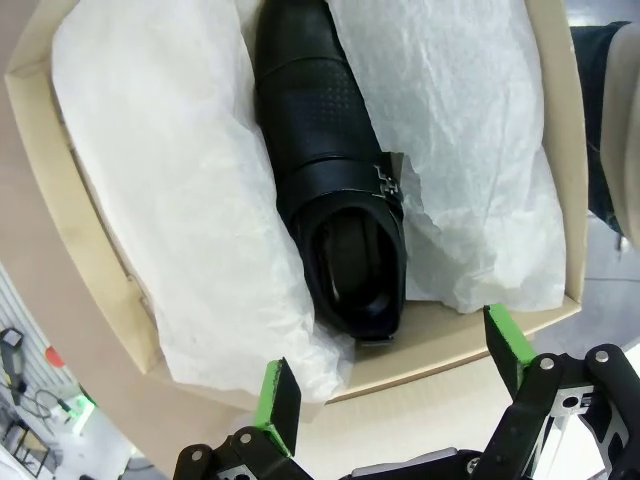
### What is the depth value of the box seen at x=80, y=250?
11.3 in.

### How far apart are the glossy black leather shoe seen at x=331, y=150 and the tan cardboard shoebox seen at x=568, y=200 in real space, point to point?
6.9 in.

### I want to know how far the tan cardboard shoebox seen at x=568, y=200 is from the camera.
8.6 in.

### Please compare point x=113, y=195 and the glossy black leather shoe seen at x=331, y=150 and say which is nearer to the camera.
The glossy black leather shoe seen at x=331, y=150.

### Say how much deeper point x=305, y=185 sits than point x=193, y=53.
1.9 in.

### At what distance from the camera does point x=438, y=48 appear?
7.1 in.

### What margin of depth does point x=290, y=339 have over point x=419, y=462?
5.7 in.

### Is it more than 20 in from the camera to point x=75, y=155? Answer yes or no.
No.

